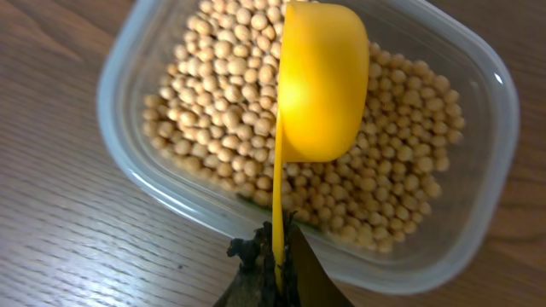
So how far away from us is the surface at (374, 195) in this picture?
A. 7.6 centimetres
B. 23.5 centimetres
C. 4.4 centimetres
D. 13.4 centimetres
D.
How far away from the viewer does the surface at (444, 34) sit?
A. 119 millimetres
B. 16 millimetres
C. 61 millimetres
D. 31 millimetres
A.
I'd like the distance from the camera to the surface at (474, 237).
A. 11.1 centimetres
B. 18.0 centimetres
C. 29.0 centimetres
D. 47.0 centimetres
A.
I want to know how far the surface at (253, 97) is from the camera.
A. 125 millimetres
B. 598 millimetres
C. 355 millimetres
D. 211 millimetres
A.
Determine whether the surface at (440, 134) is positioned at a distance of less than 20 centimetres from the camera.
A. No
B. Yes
B.
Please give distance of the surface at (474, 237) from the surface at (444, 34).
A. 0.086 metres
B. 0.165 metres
A.
